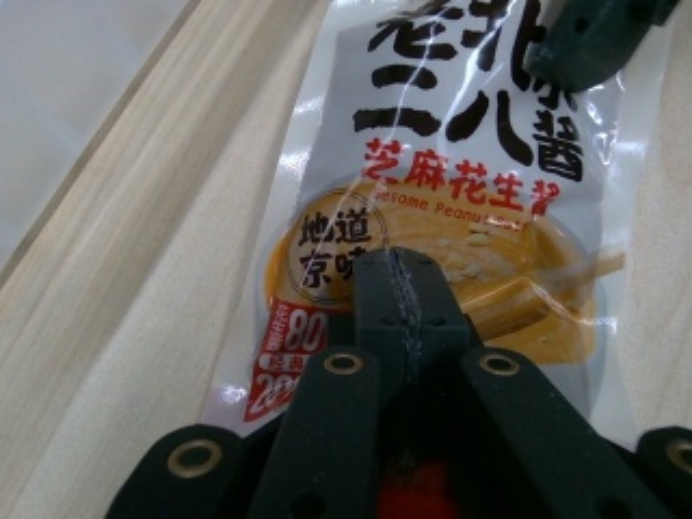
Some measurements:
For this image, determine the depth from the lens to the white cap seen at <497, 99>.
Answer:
I can't spot any white cap.
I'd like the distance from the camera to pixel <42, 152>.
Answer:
101 millimetres
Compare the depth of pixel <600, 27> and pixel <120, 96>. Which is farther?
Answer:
pixel <120, 96>
